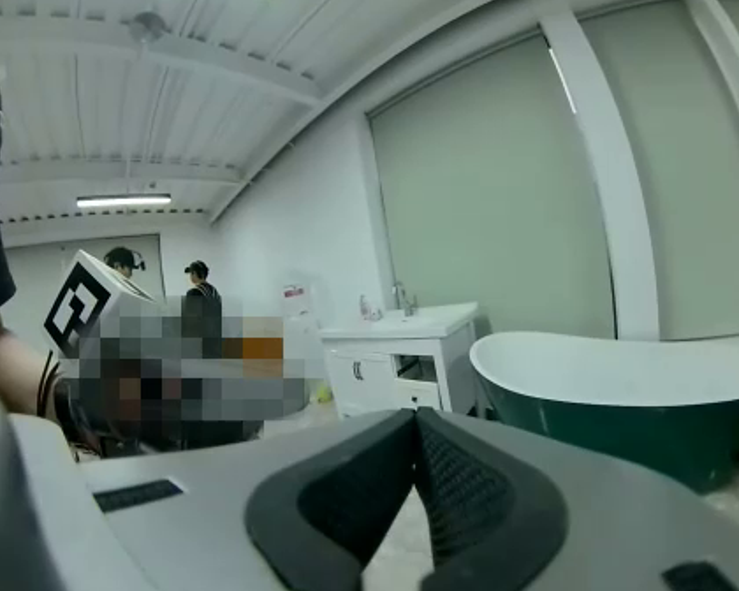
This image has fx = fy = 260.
distance from the tub at pixel (x=623, y=384) to point (x=354, y=224): 2.1 m.
point (x=354, y=224) vs point (x=583, y=289) farther: Point (x=354, y=224).
point (x=541, y=204) ↔ point (x=648, y=118) distance: 0.9 m.
more distant of point (x=372, y=196) / the tub at pixel (x=623, y=384): Point (x=372, y=196).
depth reading for point (x=303, y=95): 1.9 m.
spatial distance point (x=583, y=289) to point (x=303, y=95): 2.6 m.
point (x=620, y=67) ↔ point (x=372, y=196) distance: 2.0 m.
